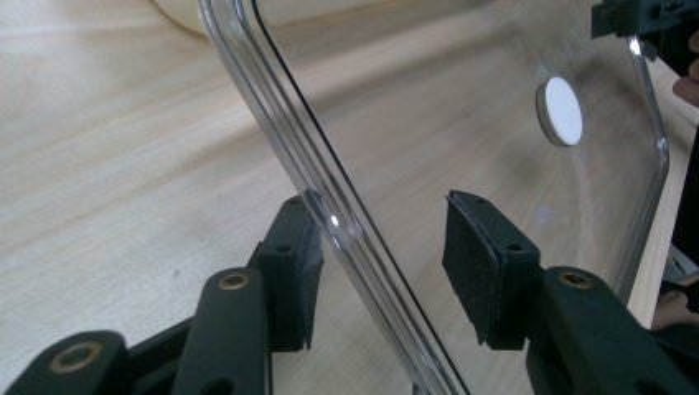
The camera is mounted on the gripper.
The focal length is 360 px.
- What depth does the camera see the surface at (493, 56) at (cm)? Roughly is fine.
- About 27 cm
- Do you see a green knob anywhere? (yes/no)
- No
- Find a knob. Give the pixel, then the depth in cm. If it isn't there, say "none".
- (559, 112), 26 cm
- Compute the depth of the surface at (393, 65) in camera coordinates. Report lengths in cm. Roughly is fine.
- About 21 cm
